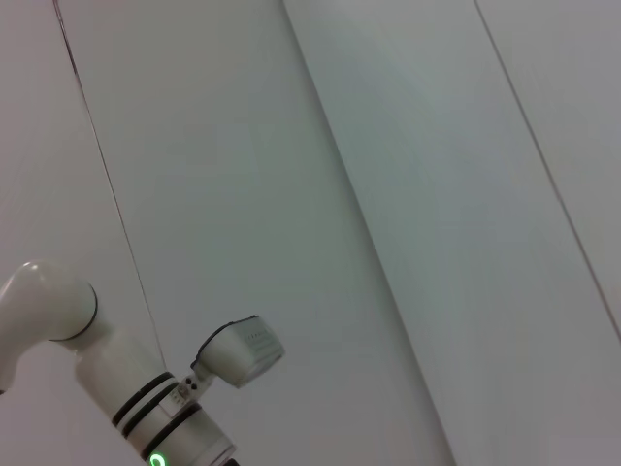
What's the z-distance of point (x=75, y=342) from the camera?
0.53 m
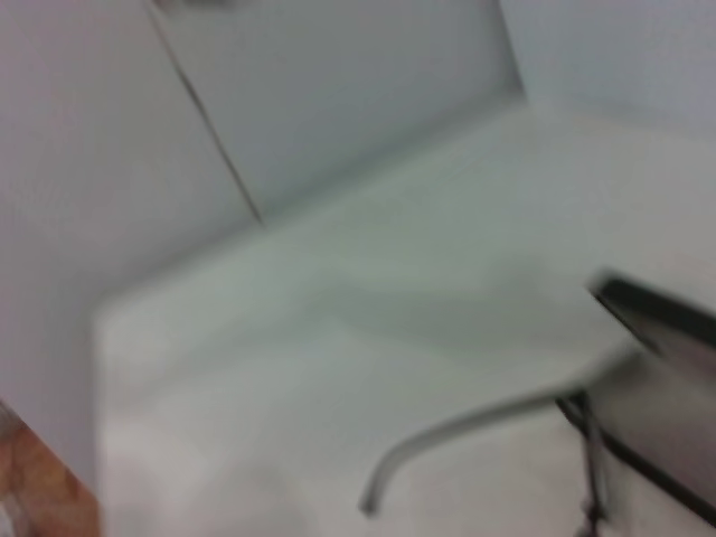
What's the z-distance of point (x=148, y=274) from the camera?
0.86 m
